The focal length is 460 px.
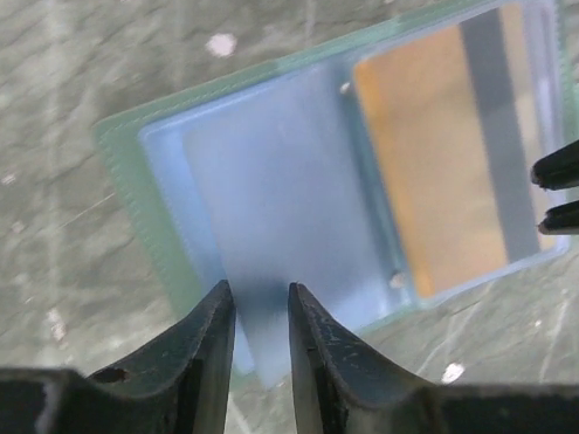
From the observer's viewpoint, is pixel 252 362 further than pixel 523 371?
No

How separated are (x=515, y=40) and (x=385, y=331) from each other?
111mm

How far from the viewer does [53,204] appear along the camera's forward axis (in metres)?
0.138

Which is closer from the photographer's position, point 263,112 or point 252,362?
point 263,112

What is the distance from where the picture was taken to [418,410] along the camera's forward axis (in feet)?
0.122

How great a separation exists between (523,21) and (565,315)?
128mm

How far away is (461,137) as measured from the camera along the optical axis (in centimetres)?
15.2

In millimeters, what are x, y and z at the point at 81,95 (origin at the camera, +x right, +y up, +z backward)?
(-61, 36, -133)

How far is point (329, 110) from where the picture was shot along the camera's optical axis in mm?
145

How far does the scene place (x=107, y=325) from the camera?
0.153 metres

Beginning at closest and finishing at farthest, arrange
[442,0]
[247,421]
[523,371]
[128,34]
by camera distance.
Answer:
[128,34] < [442,0] < [247,421] < [523,371]

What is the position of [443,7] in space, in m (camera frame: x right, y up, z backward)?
(0.050, 0.068, -0.153)

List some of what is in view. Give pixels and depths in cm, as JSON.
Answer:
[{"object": "tan card", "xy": [431, 164], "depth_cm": 15.3}, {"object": "grey card", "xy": [280, 211], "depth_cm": 15.1}]

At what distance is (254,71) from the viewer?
0.469 feet

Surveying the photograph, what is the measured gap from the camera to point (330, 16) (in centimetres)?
14.6

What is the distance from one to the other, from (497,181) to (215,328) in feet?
0.357

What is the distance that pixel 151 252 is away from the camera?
0.492 feet

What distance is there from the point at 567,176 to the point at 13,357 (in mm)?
169
